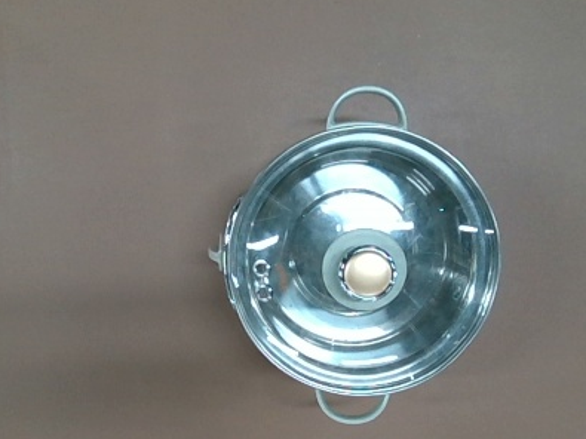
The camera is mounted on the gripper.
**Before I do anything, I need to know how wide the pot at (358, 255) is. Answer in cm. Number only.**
24.2

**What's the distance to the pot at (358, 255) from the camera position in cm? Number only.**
46.2

